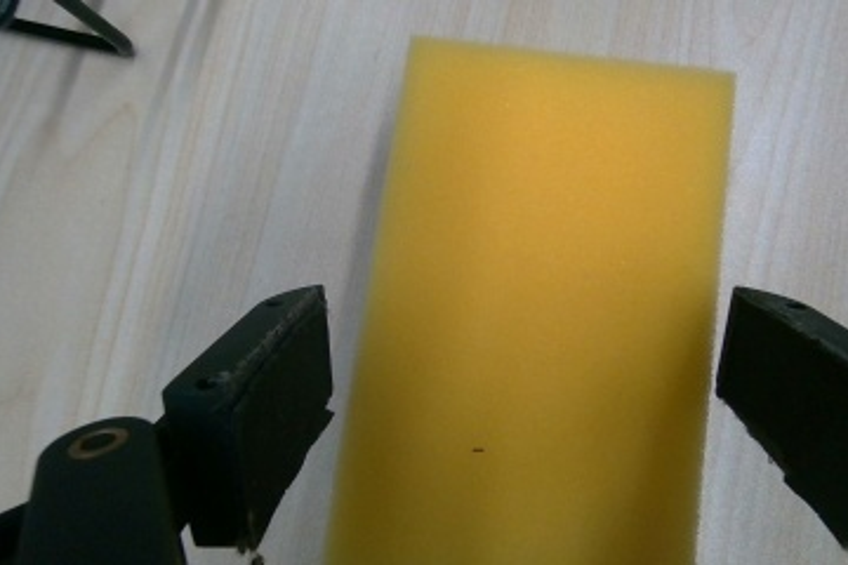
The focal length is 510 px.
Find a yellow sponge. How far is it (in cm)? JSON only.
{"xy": [547, 307], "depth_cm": 9.9}
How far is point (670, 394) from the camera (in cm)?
9.7
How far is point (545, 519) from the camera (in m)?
0.094
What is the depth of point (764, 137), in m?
0.140
